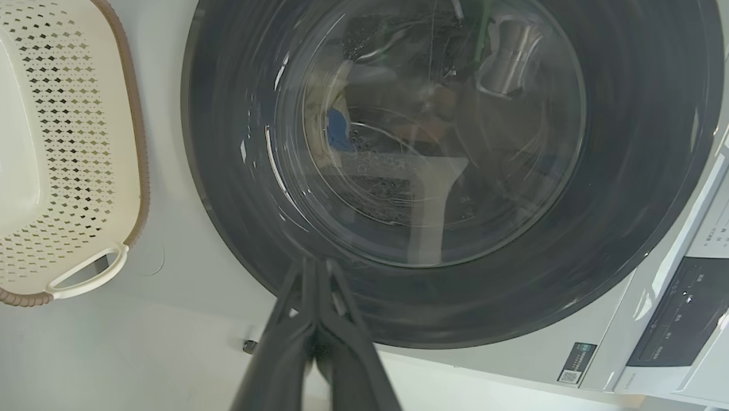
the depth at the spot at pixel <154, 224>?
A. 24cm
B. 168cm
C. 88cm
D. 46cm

D. 46cm

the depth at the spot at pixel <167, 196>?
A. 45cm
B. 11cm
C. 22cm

A. 45cm

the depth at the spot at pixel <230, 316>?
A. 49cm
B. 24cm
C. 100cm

A. 49cm

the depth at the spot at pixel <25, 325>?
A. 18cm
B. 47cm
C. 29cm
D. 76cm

B. 47cm

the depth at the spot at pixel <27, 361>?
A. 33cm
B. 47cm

B. 47cm

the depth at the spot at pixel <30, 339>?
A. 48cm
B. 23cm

A. 48cm

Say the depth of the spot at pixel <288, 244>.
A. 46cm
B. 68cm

A. 46cm

